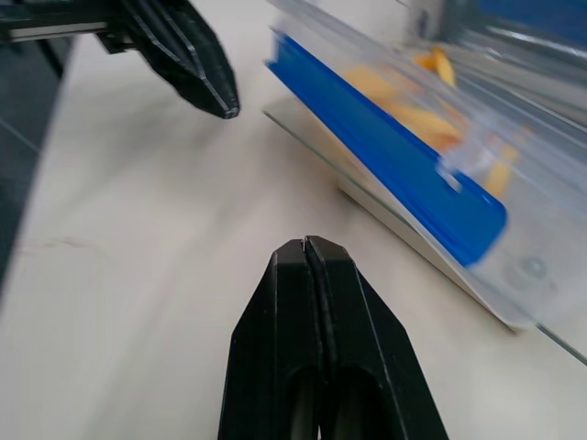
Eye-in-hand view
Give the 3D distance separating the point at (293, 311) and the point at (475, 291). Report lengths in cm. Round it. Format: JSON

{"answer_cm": 12}

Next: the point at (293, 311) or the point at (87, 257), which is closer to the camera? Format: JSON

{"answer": "point at (293, 311)"}

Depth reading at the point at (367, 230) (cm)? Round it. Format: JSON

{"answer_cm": 20}

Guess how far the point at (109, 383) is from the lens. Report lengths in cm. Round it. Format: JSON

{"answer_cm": 16}

